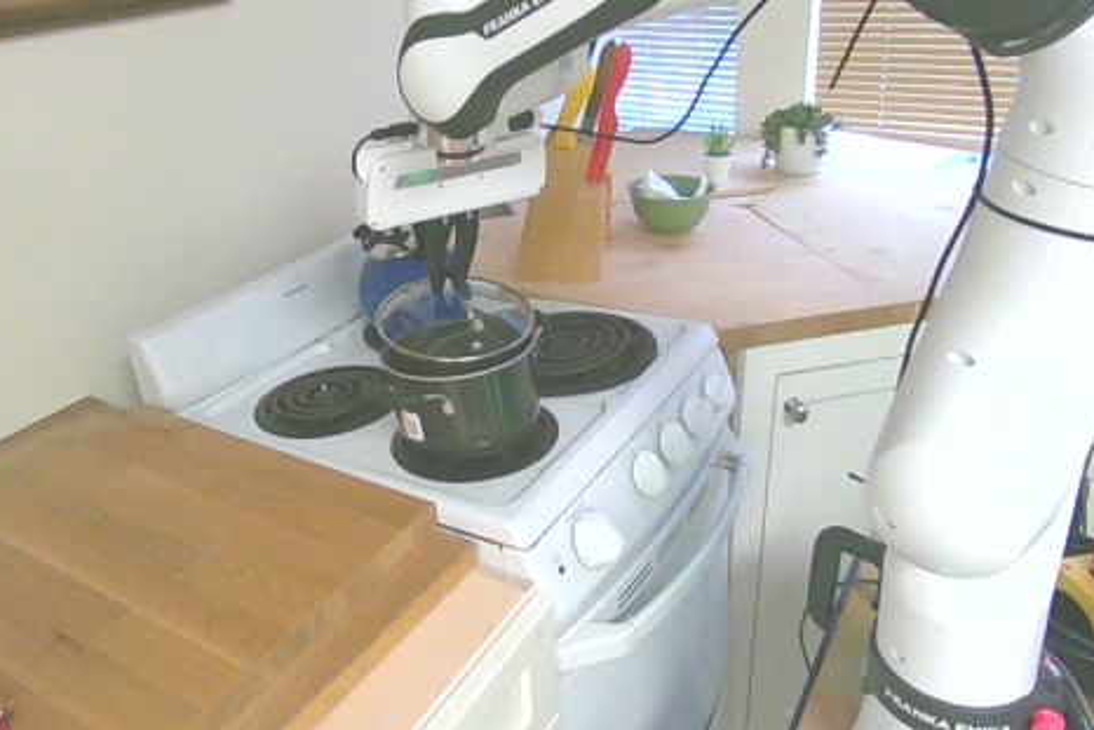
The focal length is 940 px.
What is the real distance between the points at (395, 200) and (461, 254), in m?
0.11
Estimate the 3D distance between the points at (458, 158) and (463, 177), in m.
0.03
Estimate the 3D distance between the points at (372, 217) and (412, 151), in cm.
7.3
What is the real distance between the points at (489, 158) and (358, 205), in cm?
13.9
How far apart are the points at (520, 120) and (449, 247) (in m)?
0.15
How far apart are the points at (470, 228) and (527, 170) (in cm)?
8.3
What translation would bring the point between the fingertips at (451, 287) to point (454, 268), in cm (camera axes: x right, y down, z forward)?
0.3, -1.9, -2.4
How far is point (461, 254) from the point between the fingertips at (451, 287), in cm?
4.5
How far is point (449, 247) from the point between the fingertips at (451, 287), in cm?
5.6
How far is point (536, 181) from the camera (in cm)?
96.9
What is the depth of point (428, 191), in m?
0.91
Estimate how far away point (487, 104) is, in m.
0.72
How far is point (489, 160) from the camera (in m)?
0.93
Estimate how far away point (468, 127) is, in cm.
74.3
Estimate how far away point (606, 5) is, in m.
0.64
